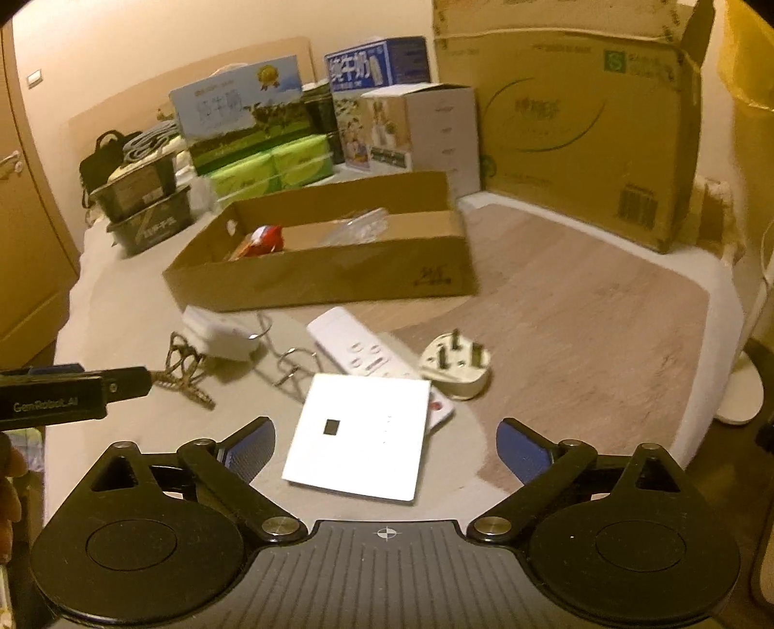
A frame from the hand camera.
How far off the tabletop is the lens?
0.213 m
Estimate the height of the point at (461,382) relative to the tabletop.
0.016 m
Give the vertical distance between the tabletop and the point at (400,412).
0.016 m
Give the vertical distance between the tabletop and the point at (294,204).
0.038 m
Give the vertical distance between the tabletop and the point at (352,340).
0.017 m
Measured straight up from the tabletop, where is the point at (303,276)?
0.036 m
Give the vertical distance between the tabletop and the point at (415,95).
0.172 m
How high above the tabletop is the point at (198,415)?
0.000 m
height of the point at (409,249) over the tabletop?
0.055 m
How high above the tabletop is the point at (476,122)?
0.117 m
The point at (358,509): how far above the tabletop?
0.000 m
